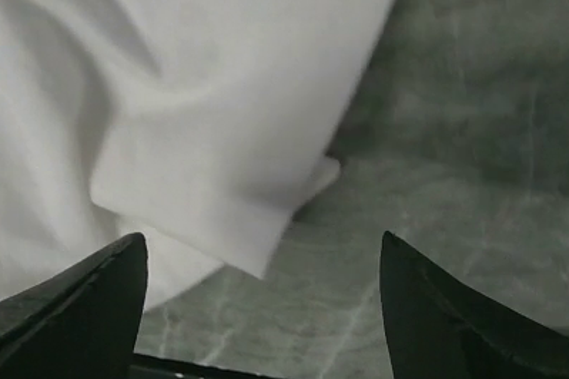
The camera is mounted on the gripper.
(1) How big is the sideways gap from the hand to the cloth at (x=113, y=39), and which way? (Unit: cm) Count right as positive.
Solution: -4.8
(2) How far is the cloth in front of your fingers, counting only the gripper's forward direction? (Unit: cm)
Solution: 6.6
